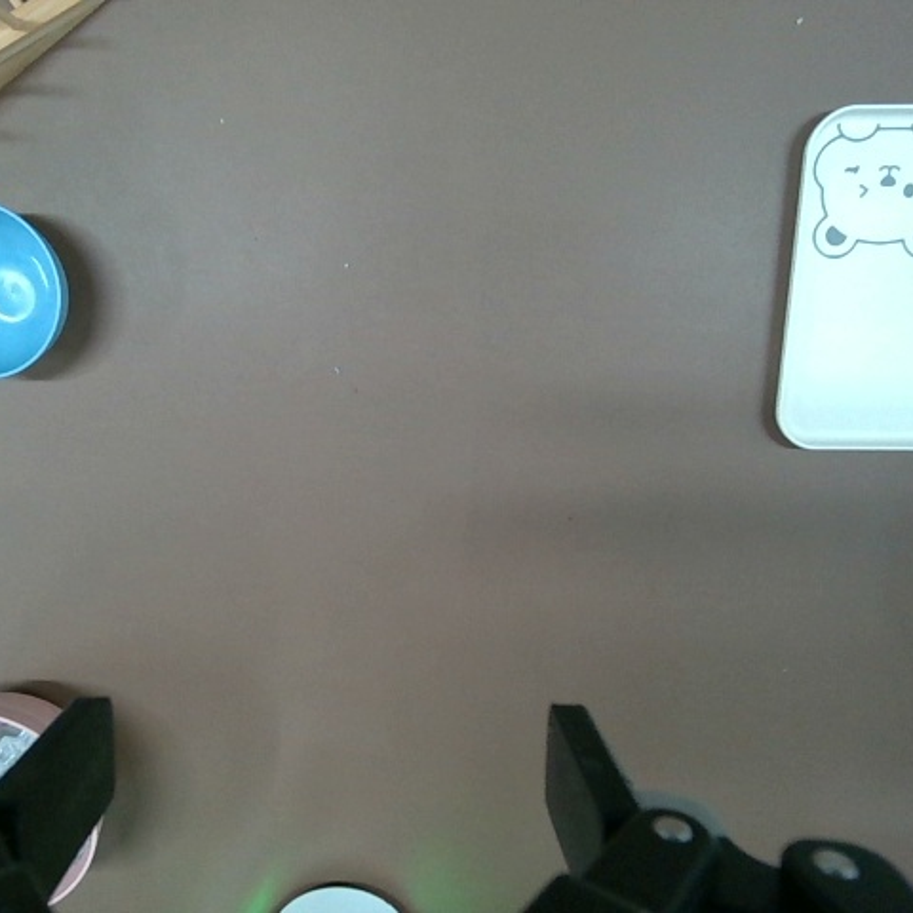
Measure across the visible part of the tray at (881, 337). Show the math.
Physical size ≈ 27.0 cm
Edges: (878, 107), (878, 447)
Size in the image = 447 - 107 = 340 px
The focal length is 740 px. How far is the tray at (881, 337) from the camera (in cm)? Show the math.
Distance = focal length × physical size / size in the image = 740 × 27.0 / 340 = 58.8 cm
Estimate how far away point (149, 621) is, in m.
0.67
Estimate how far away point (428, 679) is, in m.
0.68
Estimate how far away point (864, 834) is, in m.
0.69
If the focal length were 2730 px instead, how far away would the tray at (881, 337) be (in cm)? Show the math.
Distance = focal length × physical size / size in the image = 2730 × 27.0 / 340 = 216.8 cm
